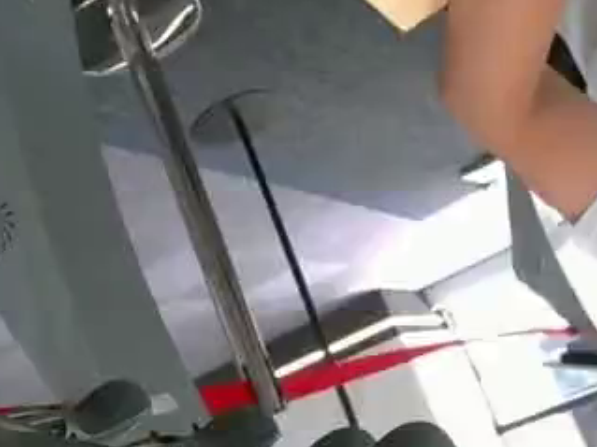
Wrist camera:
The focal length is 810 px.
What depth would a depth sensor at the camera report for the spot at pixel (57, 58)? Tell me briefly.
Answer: The camera is 4.7 ft from the spot at pixel (57, 58).
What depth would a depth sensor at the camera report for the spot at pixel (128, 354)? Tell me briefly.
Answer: The camera is 4.0 ft from the spot at pixel (128, 354).
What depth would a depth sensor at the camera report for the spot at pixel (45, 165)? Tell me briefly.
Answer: The camera is 4.2 ft from the spot at pixel (45, 165).
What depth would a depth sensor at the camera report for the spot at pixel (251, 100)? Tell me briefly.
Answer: The camera is 7.9 ft from the spot at pixel (251, 100).
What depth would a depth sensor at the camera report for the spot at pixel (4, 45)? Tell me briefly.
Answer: The camera is 4.3 ft from the spot at pixel (4, 45).
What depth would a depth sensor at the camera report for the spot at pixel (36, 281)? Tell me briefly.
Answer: The camera is 4.0 ft from the spot at pixel (36, 281).
